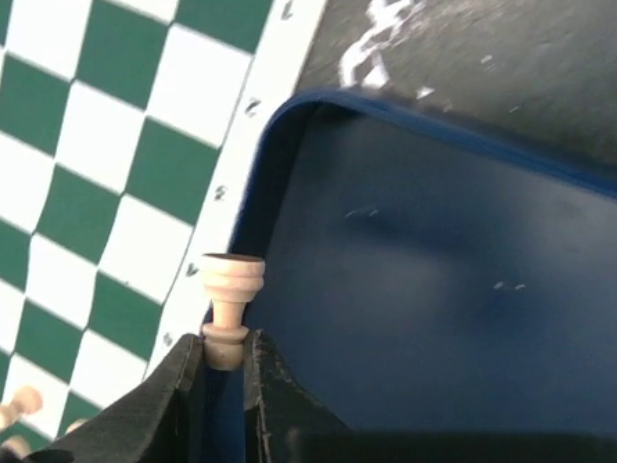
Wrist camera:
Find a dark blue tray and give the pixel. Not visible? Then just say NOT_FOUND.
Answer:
(524,283)
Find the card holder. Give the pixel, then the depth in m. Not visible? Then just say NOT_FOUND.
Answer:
NOT_FOUND
